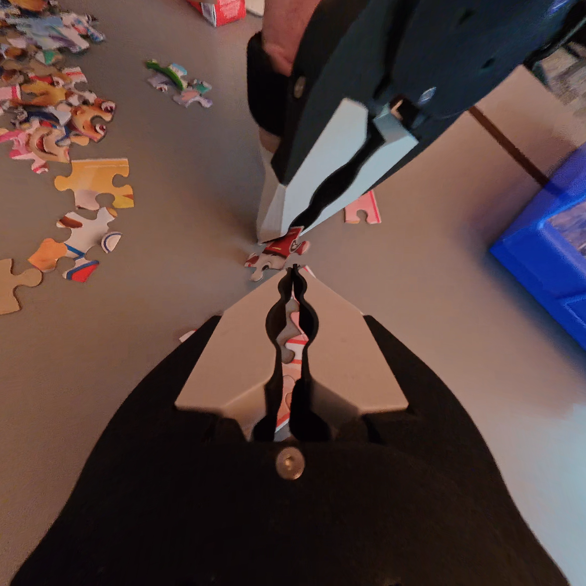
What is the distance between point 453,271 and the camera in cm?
21.2

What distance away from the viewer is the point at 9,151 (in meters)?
0.159

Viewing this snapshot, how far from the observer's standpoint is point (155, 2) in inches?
8.99

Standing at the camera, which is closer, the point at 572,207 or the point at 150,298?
the point at 150,298

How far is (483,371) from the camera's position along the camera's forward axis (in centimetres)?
19.0

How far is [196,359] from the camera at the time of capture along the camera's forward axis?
7.6cm

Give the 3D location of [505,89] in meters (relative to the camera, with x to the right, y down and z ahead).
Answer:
(0.278, -0.266, 0.322)

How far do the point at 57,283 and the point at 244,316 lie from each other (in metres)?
0.130

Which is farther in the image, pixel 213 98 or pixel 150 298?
pixel 213 98

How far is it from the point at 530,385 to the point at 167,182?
1.050ft

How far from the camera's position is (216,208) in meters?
0.181

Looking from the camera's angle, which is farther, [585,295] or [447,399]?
[585,295]

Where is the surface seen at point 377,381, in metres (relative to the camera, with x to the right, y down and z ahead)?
(0.024, 0.025, 0.071)

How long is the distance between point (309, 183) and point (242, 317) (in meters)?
0.071

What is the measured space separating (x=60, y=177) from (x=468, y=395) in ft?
1.054

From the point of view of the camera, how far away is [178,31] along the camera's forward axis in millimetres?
224

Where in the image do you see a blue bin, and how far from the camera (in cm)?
[545, 253], 18.0 cm

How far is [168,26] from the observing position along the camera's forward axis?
22.3 centimetres
